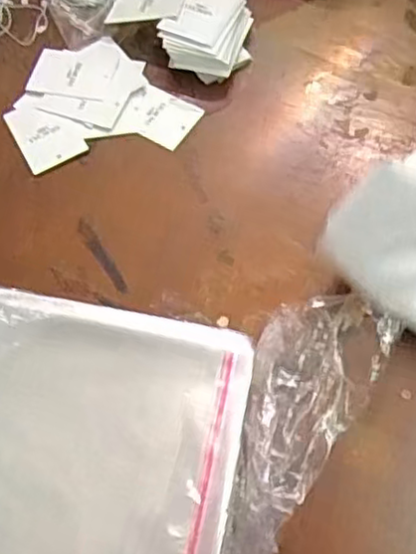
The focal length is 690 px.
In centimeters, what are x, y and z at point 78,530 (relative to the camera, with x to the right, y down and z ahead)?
(-9.5, 18.4, 52.5)

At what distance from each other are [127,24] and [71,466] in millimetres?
460

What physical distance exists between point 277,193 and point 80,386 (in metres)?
0.258

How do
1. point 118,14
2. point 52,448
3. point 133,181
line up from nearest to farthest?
point 52,448 < point 133,181 < point 118,14

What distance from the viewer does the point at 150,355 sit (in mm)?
568

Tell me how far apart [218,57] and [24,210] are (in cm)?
25.1

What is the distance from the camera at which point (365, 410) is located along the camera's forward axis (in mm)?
545

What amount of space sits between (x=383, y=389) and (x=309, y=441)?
76 mm

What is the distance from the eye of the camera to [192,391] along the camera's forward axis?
55.5 centimetres

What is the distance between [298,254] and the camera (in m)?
0.628

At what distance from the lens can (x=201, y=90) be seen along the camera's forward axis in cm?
71.3

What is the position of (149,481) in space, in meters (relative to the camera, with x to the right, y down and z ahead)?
(-0.044, 0.153, 0.536)

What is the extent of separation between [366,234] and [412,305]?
69 mm

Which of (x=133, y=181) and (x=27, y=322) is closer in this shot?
(x=27, y=322)

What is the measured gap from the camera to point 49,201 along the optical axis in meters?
0.663

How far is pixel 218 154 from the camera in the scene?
0.677 m

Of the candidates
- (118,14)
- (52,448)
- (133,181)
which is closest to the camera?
(52,448)

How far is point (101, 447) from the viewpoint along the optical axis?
0.545m

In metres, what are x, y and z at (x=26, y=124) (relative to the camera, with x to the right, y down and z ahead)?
(-0.189, -0.158, 0.704)

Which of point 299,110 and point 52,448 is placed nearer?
point 52,448

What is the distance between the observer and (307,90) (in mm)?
707

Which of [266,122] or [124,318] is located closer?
[124,318]

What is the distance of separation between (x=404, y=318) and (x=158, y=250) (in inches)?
8.88
